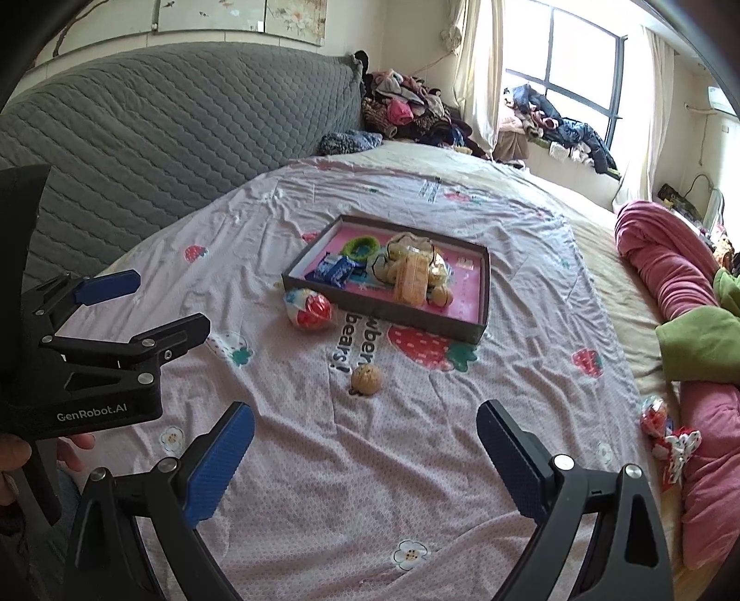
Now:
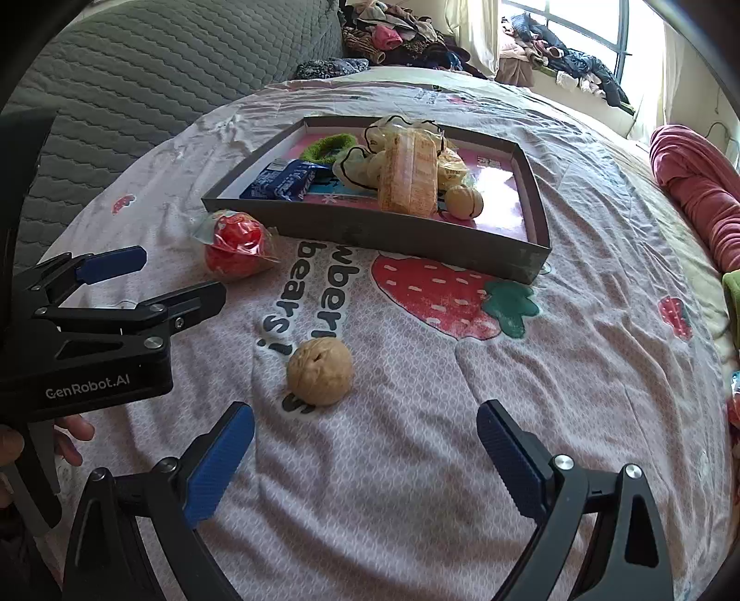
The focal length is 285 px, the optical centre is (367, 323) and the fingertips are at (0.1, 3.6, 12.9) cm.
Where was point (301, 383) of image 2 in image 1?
[360, 382]
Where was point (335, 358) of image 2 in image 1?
[375, 372]
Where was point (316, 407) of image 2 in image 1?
[363, 395]
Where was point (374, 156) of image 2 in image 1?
[392, 264]
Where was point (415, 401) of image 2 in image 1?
[409, 394]
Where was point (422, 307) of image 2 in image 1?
[413, 354]
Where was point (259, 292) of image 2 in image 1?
[325, 340]
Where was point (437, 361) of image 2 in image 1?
[420, 379]
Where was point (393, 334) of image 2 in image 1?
[399, 366]
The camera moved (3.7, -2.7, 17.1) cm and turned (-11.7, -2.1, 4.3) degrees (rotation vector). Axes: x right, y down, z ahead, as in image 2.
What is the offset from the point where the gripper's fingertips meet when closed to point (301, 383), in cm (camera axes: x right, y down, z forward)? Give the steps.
In image 1: (360, 382)
Lens distortion: small
Without the rotation = (360, 382) rotated by (11.7, 2.1, -4.3) degrees = (373, 323)
Shift in x = 373 − 301 = 72 px
Pixels from centre = 373 − 367 = 6 px
Depth = (focal length × move right − pixels from centre × move ahead) ÷ shift = (285 × 3.7 − 6 × 17.1) ÷ 72 = (1054.5 − 102.6) ÷ 72 = 951.9 ÷ 72 = 13.2 cm
Right of the camera = (x − centre x) × depth ÷ focal length = (301 − 367) × 13.2 ÷ 285 = -3.1 cm
Down from the camera = (y − centre y) × depth ÷ focal length = (383 − 323) × 13.2 ÷ 285 = 2.8 cm
Offset = (right, down, depth) − fingertips = (-3.1, 2.8, 13.2) − (0.1, 3.6, 12.9) = (-3.2, -0.8, 0.3) cm
If I closed now, would that point be between the fingertips? maybe
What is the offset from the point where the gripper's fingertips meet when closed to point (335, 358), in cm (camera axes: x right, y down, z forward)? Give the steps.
In image 1: (375, 372)
Lens distortion: small
Without the rotation = (375, 372) rotated by (11.7, 2.1, -4.3) degrees = (387, 312)
Shift in x = 387 − 335 = 52 px
Pixels from centre = 387 − 367 = 20 px
Depth = (focal length × move right − pixels from centre × move ahead) ÷ shift = (285 × 3.7 − 20 × 17.1) ÷ 52 = (1054.5 − 342) ÷ 52 = 712.5 ÷ 52 = 13.7 cm
Right of the camera = (x − centre x) × depth ÷ focal length = (335 − 367) × 13.7 ÷ 285 = -1.5 cm
Down from the camera = (y − centre y) × depth ÷ focal length = (358 − 323) × 13.7 ÷ 285 = 1.7 cm
Offset = (right, down, depth) − fingertips = (-1.5, 1.7, 13.7) − (0.1, 3.6, 12.9) = (-1.6, -1.9, 0.8) cm
If I closed now, would that point be between the fingertips? maybe
